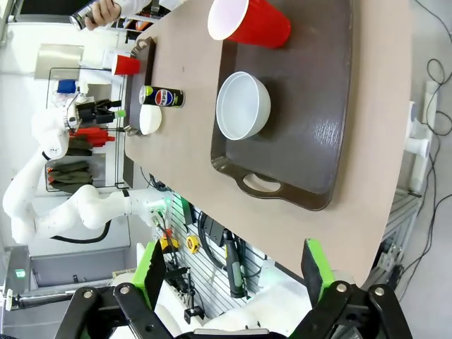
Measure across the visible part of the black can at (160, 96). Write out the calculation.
Real size: about 4.7 cm
Opposite edges: (160, 105), (162, 87)
Apparent size = sqrt((162 - 160)^2 + (105 - 87)^2) = 18 px
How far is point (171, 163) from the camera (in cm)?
75.7
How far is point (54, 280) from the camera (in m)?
4.01
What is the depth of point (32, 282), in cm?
343.4
